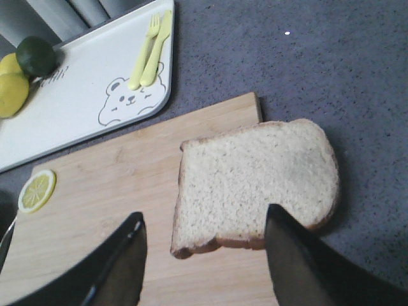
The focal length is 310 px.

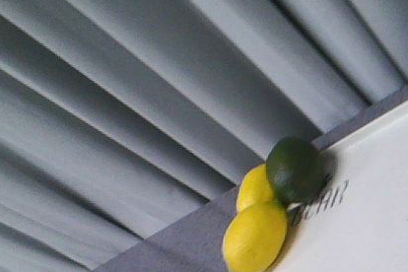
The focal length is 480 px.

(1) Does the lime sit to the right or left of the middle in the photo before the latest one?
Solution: left
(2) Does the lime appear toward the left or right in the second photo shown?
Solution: right
